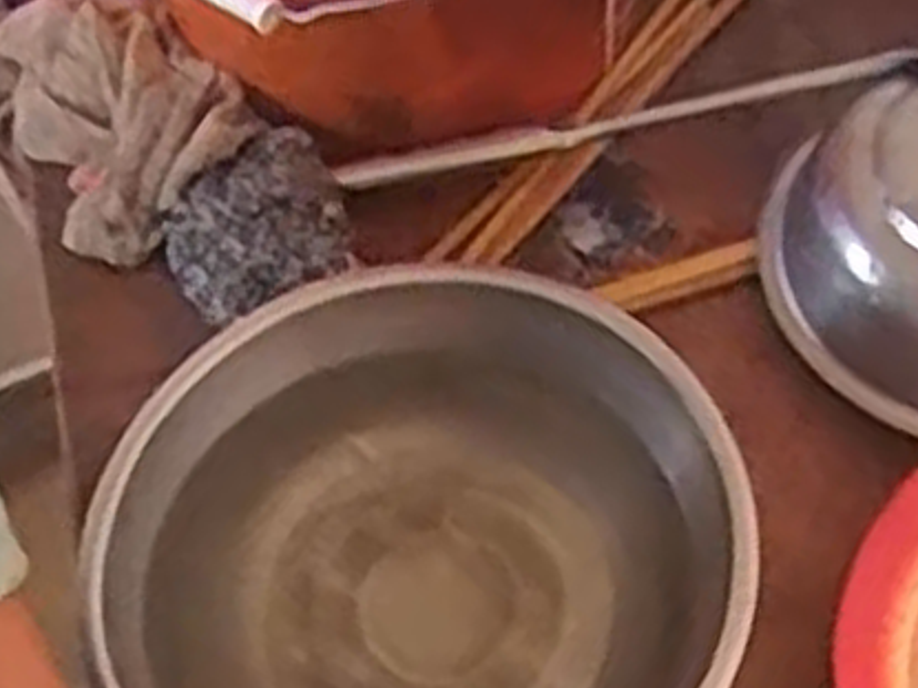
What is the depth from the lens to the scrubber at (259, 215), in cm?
66.5
